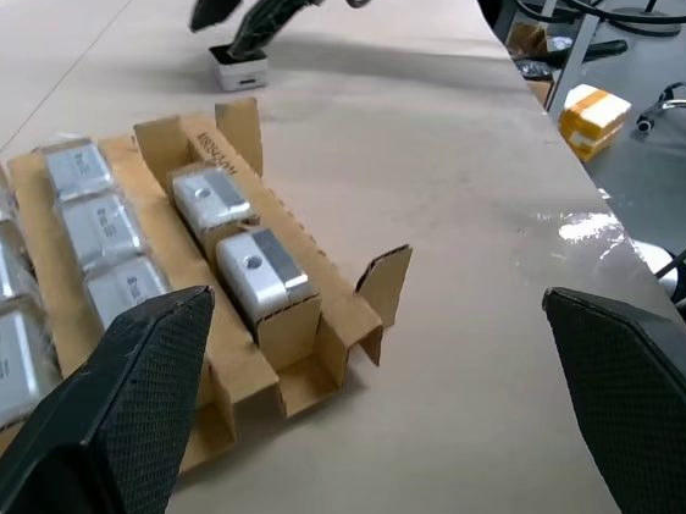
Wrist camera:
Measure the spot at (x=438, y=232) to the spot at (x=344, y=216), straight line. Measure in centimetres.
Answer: ~5.3 centimetres.
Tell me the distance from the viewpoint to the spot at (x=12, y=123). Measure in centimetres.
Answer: ~33.0 centimetres.
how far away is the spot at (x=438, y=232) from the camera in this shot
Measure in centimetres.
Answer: ~26.8 centimetres.
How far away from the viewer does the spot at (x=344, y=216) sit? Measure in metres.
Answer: ~0.274 metres.
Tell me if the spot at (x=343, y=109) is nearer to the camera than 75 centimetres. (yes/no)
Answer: Yes.
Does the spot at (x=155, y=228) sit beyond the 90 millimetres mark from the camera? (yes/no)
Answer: Yes.
